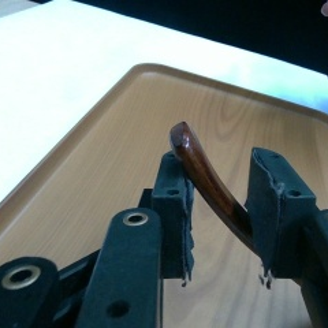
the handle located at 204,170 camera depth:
9.0cm
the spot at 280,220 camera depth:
7.4cm
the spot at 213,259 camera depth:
18.7cm
